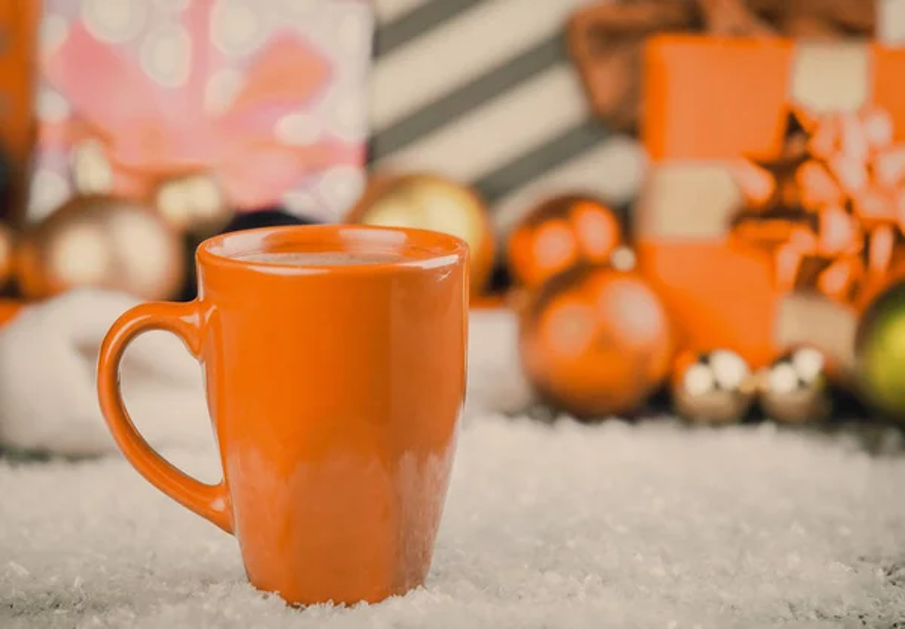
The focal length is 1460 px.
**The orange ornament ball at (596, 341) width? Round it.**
About 6 cm.

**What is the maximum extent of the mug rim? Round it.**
About 8 cm.

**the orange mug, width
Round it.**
About 10 cm.

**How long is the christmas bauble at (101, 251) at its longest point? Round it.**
About 8 cm.

